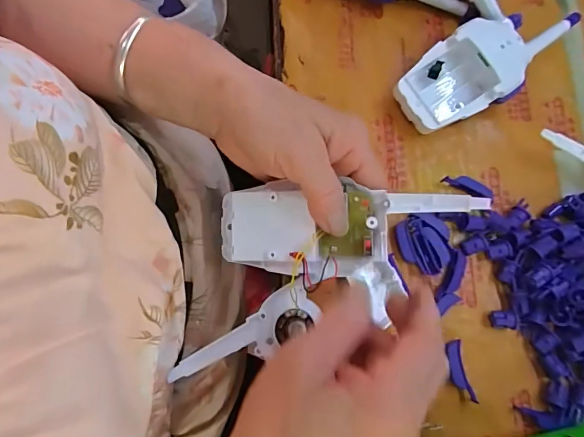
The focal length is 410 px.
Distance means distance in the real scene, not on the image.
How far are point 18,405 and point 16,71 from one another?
0.14 metres

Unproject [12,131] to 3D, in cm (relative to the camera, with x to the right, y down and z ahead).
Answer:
(-11.4, -3.6, 16.3)

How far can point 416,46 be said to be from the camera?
0.36 metres

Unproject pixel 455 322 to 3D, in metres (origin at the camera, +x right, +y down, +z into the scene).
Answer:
(0.122, 0.078, 0.312)

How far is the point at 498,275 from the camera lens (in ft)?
1.04

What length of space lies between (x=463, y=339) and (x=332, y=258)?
4.91 inches

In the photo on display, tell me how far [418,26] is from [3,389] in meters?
0.38

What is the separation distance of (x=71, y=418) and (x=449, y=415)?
25.1 cm

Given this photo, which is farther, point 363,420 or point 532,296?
point 532,296

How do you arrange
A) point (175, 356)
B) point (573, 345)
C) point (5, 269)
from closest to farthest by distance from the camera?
point (5, 269), point (175, 356), point (573, 345)

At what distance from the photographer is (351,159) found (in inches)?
9.83

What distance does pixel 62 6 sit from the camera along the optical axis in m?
0.25

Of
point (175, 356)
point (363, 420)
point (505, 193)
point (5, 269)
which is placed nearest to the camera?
point (5, 269)

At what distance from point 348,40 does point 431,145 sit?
0.379 feet

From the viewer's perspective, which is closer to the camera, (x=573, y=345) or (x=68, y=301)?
(x=68, y=301)

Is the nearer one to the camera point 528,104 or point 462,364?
point 462,364

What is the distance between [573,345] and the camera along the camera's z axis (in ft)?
0.99

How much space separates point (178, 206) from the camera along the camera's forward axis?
0.30 meters

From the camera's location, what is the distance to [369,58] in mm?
352

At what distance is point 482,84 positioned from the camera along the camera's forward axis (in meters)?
0.33

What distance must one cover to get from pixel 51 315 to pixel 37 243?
0.099ft

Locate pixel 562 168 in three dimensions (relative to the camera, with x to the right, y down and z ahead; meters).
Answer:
(0.227, -0.042, 0.352)

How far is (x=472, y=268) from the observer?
32.4cm
